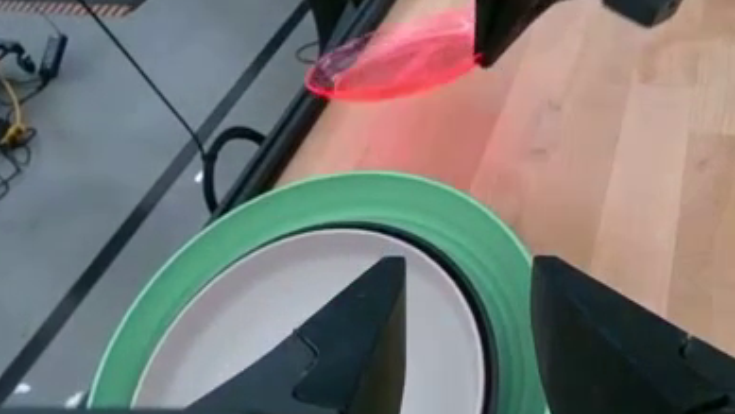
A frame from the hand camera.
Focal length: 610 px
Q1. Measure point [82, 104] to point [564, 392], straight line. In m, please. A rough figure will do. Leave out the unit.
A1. 2.7

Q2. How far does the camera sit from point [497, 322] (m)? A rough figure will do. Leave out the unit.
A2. 0.3

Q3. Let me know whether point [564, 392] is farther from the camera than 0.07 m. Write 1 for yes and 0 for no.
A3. 1

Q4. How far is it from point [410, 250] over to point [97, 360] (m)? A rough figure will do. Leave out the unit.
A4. 1.5

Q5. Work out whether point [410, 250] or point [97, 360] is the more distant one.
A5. point [97, 360]

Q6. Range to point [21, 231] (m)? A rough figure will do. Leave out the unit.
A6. 2.1

